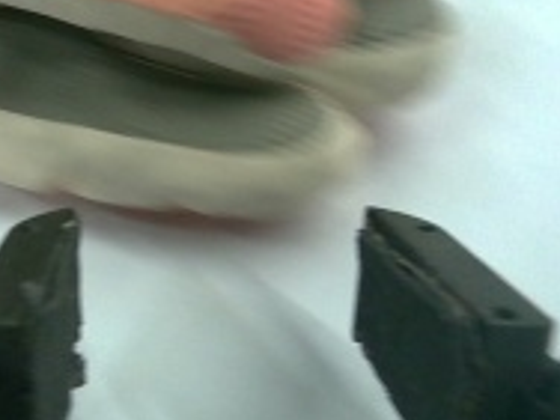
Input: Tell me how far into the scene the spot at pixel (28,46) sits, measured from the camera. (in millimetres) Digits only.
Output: 123
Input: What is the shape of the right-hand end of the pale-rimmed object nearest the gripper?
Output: Rounded
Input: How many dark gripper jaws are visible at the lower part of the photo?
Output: Two
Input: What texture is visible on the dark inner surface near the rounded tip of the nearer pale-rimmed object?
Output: Fine ridges
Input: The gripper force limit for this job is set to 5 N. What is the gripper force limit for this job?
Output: The gripper force limit for this job is 5 N.
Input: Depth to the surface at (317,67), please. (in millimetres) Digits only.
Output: 131
